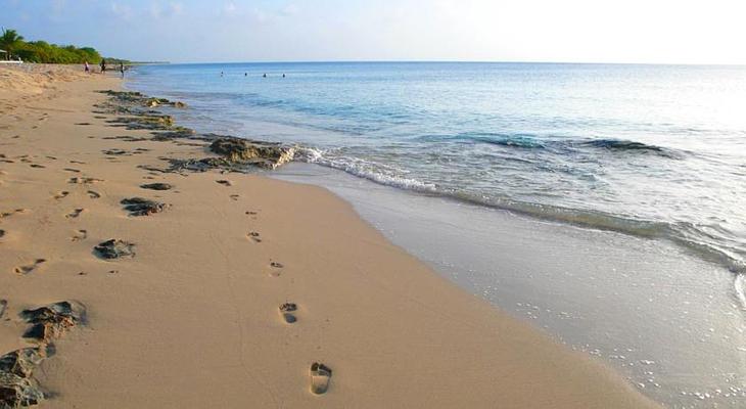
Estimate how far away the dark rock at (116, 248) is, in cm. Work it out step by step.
Edge pixels: (93, 249), (134, 249)
Actual span: about 38.7 cm
Span in the image = 134 - 93 = 41 px
Focal length: about 480 px
Distance = focal length * actual span / span in the image = 480 * 38.7 / 41 = 453.1 cm
